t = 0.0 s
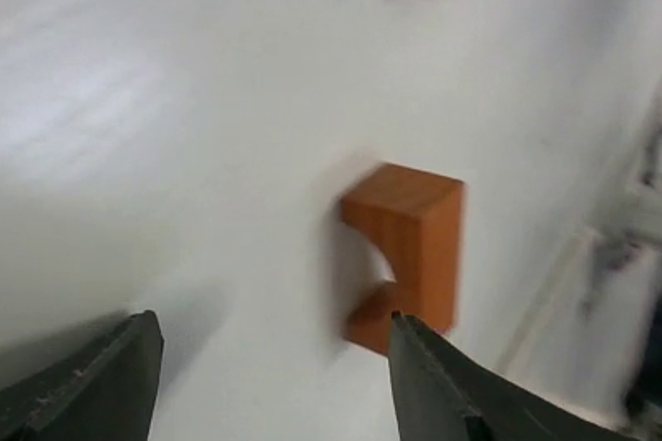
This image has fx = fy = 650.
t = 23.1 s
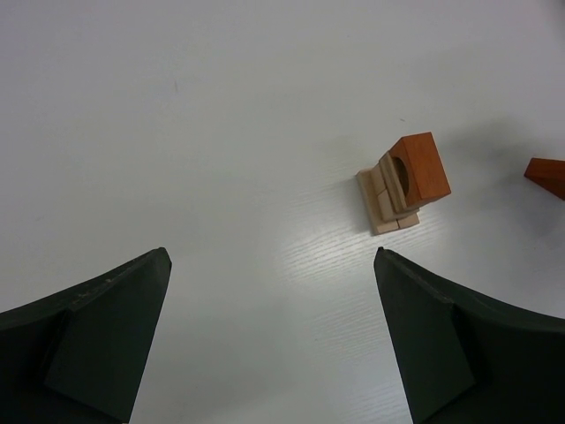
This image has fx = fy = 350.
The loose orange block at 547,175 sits 413 mm from the gripper's fingertips.
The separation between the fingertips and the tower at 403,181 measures 219 mm.
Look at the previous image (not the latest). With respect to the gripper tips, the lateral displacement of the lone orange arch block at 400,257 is 39 mm right.
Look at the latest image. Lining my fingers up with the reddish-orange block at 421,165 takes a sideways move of 128 mm right.
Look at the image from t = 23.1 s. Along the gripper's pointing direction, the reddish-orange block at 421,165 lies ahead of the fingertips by 145 mm.
